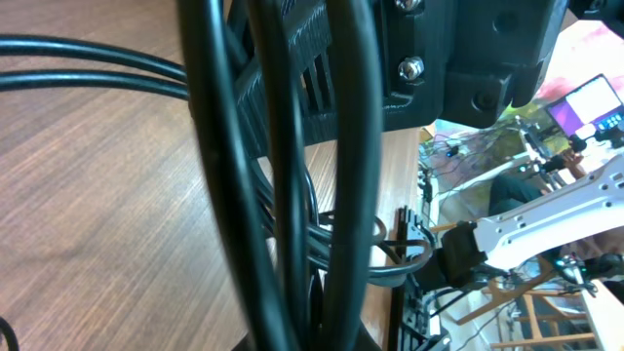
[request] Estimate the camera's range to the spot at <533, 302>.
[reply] 242.7cm
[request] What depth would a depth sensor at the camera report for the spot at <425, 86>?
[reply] 10.4cm
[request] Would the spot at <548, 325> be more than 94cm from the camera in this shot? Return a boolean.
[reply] True
